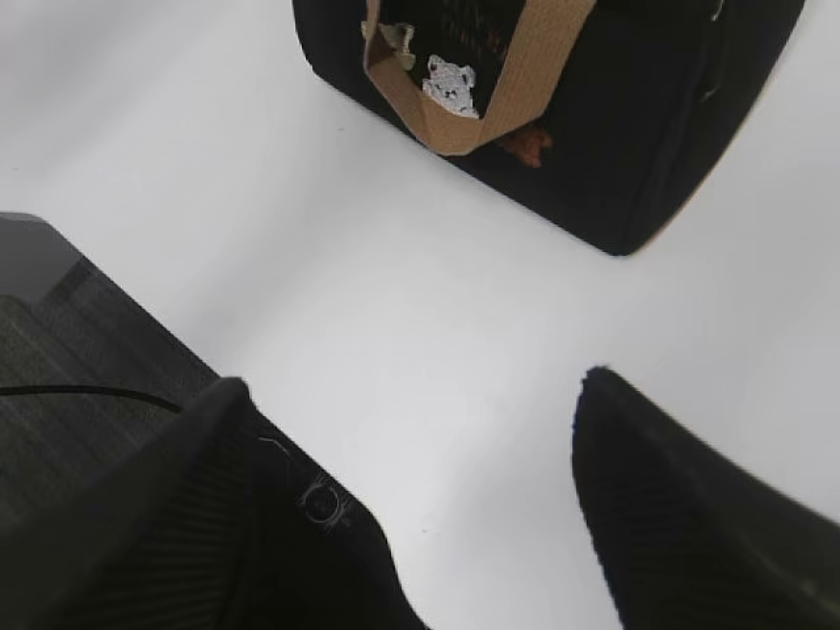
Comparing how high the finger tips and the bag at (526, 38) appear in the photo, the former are lower.
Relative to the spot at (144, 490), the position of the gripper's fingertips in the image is higher.
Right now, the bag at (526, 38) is 22.7cm from the gripper tips.
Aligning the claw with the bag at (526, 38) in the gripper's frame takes 5.4cm right and 5.6cm up.
